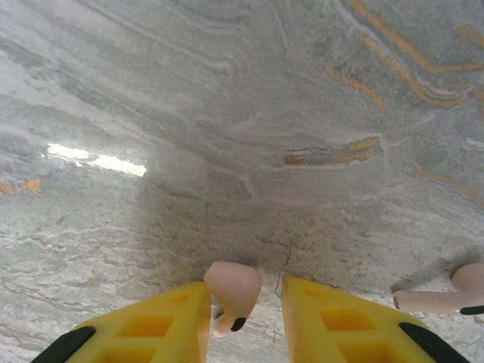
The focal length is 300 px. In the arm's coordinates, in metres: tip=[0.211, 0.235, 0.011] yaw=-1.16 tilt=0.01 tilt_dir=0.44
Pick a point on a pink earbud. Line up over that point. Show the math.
Pink earbud: pixel (233, 291)
Spot straight below the gripper: (246, 293)
Offset right in the picture ≈ -0.004 m
Offset up in the picture ≈ 0.007 m
Picture right, in the arm's axes = (cos(yaw), sin(yaw)) = (cos(-1.16), sin(-1.16)) = (0.399, -0.917)
Picture up, in the arm's axes = (-sin(yaw), cos(yaw)) = (0.917, 0.399)
Move = offset right * picture right + offset up * picture up = -0.004 * (0.399, -0.917) + 0.007 * (0.917, 0.399) = (0.005, 0.006) m
Goal = tip + move = (0.211, 0.235) + (0.005, 0.006) = (0.216, 0.241) m
Length of the move = sqrt(0.005^2 + 0.006^2) = 0.008 m
Lined up already (within 0.02 m)? 0.008 < 0.02, so yes
